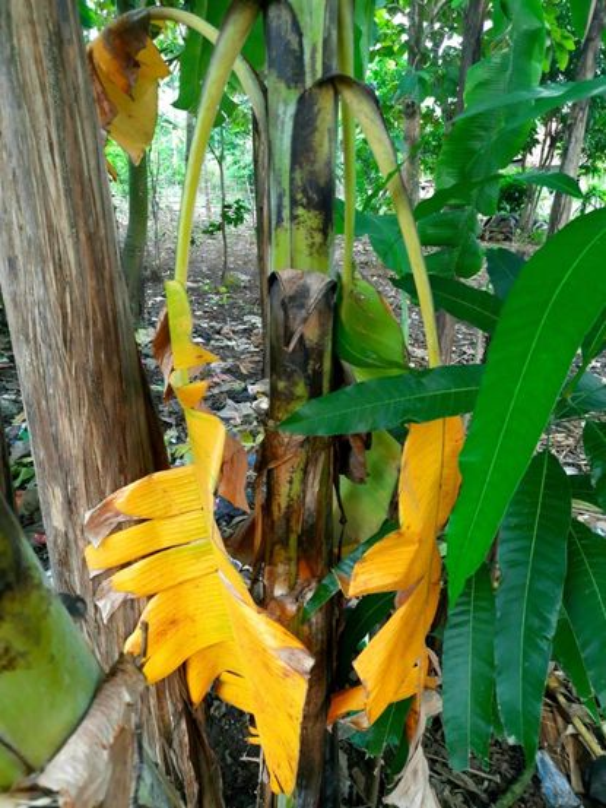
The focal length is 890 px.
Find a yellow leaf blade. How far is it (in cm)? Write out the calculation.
Location: (148, 539)
Edges: (86, 560), (208, 519)
Span in pixels = sqrt((208 - 86)^2 + (560 - 519)^2) = 129 px
Real span: about 21.0 cm
Depth = focal length * real span / span in pixels = 890 * 21.0 / 129 = 144.9 cm
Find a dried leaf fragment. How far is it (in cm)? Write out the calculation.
Location: (127, 82)
Edges: (124, 15), (136, 164)
Span in pixels = sqrt((136 - 124)^2 + (164 - 15)^2) = 149 px
Real span: about 27.3 cm
Depth = focal length * real span / span in pixels = 890 * 27.3 / 149 = 163.1 cm
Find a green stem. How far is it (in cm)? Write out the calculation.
Location: (397, 196)
Edges: (357, 82), (438, 363)
Span in pixels = sqrt((438 - 357)^2 + (363 - 82)^2) = 292 px
Real span: about 44.0 cm
Depth = focal length * real span / span in pixels = 890 * 44.0 / 292 = 134.1 cm
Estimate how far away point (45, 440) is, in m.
1.50
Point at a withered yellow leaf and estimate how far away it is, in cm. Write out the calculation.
Location: (200, 582)
Edges: (170, 288), (275, 788)
Span in pixels = sqrt((275 - 170)^2 + (788 - 288)^2) = 511 px
Real span: about 83.5 cm
Depth = focal length * real span / span in pixels = 890 * 83.5 / 511 = 145.4 cm
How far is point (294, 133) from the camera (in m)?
1.32
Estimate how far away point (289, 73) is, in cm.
131.0
